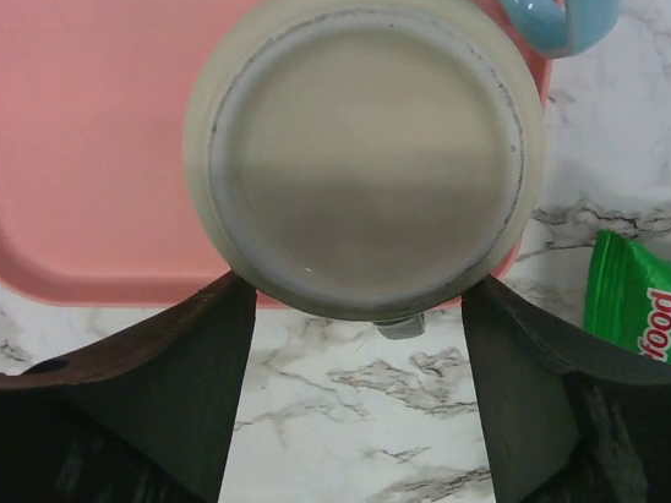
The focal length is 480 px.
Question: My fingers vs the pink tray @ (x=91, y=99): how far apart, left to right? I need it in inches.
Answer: My estimate is 3.9 inches left.

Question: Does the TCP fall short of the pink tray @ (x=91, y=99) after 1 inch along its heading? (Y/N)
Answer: Y.

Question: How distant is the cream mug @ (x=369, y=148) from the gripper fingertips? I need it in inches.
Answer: Around 2.2 inches to the cream mug @ (x=369, y=148).

